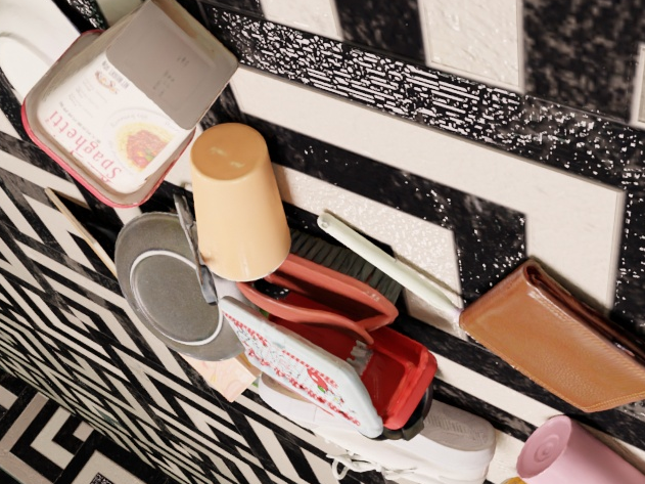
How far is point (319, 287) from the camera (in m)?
0.757
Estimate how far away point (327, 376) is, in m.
0.769
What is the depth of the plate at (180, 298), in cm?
95.9
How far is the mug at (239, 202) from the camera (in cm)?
74.3
